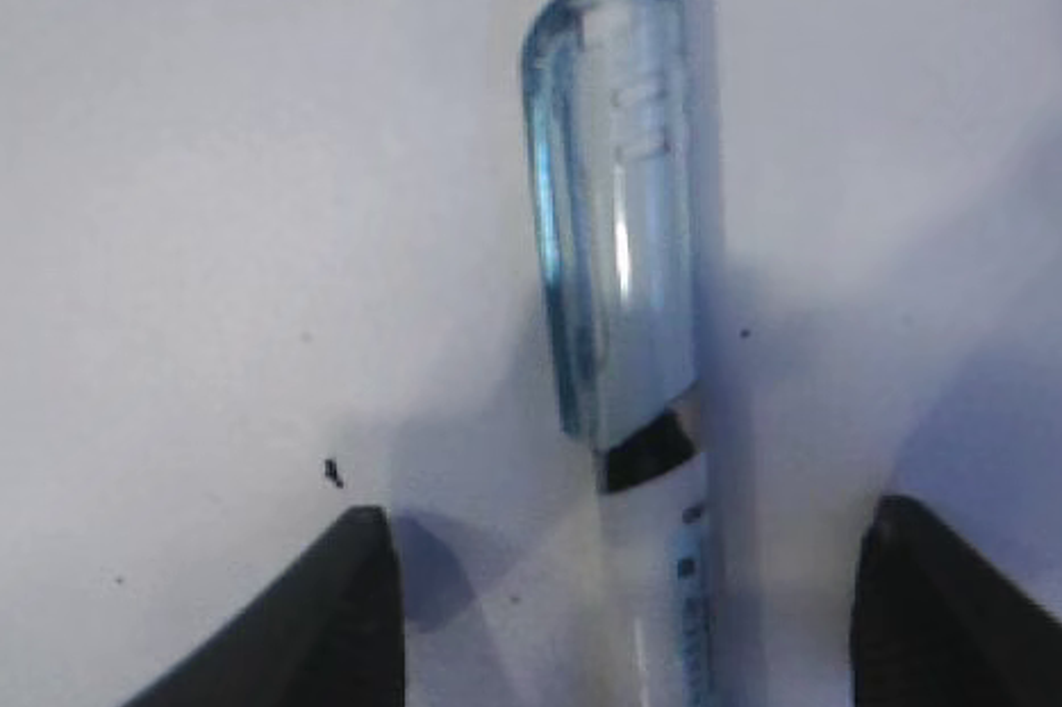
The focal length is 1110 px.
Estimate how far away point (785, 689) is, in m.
0.126
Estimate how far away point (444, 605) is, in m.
0.127
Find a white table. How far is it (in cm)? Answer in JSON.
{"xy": [176, 139], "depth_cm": 11.7}
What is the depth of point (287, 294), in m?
0.120
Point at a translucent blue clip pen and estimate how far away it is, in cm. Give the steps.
Pixel: (633, 321)
Edge pixels: (542, 297), (694, 291)
Size in pixels = sqrt((694 - 542)**2 + (297 - 291)**2) = 152 px
True size ~ 1.5 cm
Distance = focal length * true size / size in pixels = 1110 * 1.5 / 152 = 11.0 cm
